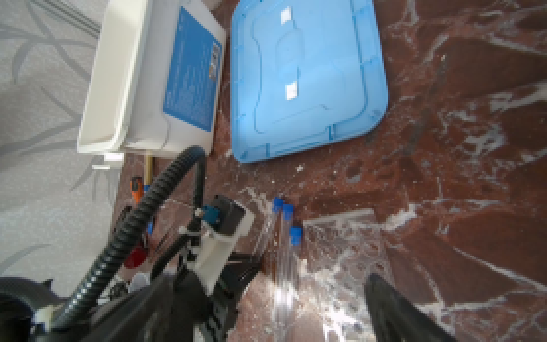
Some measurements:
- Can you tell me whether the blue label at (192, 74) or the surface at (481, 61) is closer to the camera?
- the surface at (481, 61)
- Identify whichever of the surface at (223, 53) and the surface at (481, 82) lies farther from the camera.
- the surface at (223, 53)
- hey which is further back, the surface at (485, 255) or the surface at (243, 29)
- the surface at (243, 29)
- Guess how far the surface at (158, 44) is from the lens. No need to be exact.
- 300 millimetres
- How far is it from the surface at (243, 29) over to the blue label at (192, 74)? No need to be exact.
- 146 millimetres
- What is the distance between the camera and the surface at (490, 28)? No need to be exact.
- 190 millimetres
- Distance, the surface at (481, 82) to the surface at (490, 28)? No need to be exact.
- 52 millimetres
